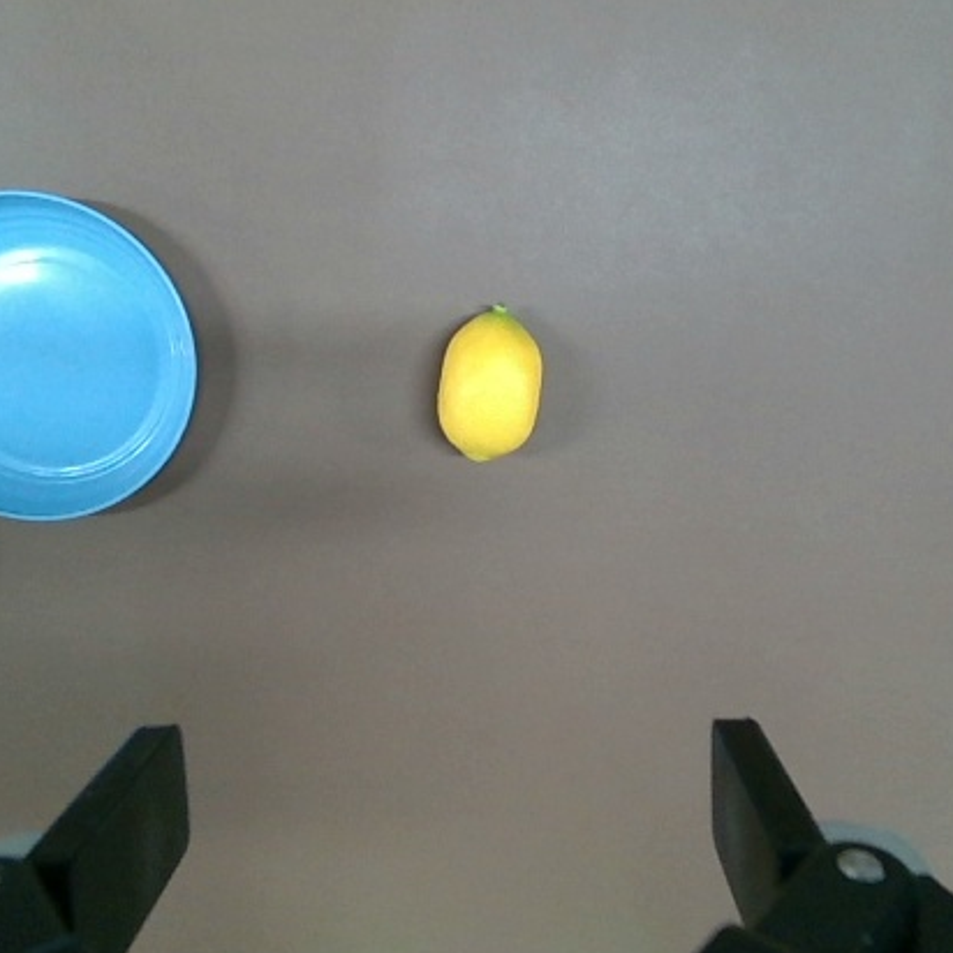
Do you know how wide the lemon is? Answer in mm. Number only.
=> 62
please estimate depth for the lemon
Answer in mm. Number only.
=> 519
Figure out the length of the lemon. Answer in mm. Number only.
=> 90
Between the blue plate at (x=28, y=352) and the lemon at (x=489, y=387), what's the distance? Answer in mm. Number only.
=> 291
